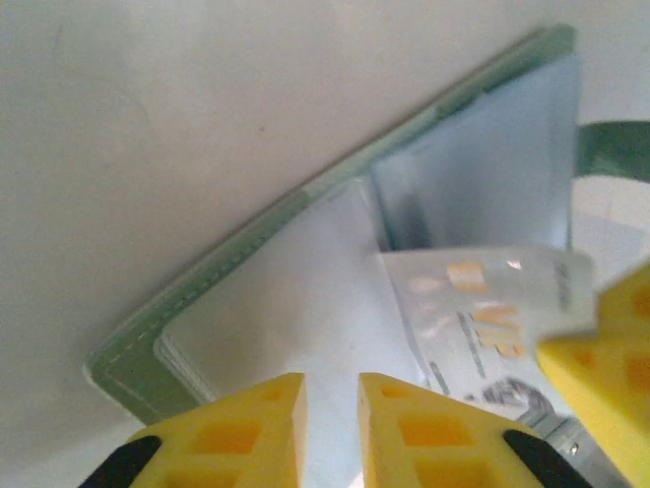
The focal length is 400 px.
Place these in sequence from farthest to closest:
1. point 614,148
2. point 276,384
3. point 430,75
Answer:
point 614,148
point 430,75
point 276,384

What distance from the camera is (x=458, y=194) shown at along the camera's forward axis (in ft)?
0.398

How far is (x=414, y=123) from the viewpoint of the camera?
4.23 inches

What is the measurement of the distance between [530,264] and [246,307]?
0.068 meters

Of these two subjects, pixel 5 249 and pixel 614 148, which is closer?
pixel 5 249

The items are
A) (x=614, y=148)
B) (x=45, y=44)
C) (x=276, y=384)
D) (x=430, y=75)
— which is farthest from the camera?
(x=614, y=148)

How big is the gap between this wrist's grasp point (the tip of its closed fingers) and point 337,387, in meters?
0.031

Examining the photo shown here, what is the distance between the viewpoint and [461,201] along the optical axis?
12.3cm

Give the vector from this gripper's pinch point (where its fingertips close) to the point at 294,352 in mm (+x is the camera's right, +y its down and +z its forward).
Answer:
(-10, -5, 15)

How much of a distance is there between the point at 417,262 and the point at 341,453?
7.4 centimetres

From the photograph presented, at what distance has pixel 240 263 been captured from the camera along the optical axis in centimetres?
9.1

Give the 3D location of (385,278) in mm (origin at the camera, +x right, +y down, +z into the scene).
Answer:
(18, 10, 119)

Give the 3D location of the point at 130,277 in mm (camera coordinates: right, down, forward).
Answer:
(-40, 7, 81)

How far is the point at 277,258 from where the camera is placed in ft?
0.316

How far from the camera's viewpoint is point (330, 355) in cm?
11.7

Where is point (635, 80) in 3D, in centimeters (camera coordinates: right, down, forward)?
(13.1, -6.9, 16.7)

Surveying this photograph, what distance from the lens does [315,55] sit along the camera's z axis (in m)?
0.086

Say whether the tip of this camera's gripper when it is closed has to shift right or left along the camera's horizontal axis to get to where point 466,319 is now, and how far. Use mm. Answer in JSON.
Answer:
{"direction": "right", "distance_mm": 40}

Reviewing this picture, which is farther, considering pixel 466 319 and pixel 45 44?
pixel 466 319

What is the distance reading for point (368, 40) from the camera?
91 millimetres

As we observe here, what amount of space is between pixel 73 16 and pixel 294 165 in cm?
4.8

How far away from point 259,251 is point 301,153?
0.97 inches

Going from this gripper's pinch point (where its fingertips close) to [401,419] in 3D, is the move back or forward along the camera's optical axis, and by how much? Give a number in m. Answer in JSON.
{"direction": "back", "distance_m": 0.024}

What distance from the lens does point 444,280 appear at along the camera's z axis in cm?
10.9

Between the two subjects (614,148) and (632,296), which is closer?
(632,296)

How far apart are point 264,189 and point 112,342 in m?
0.045
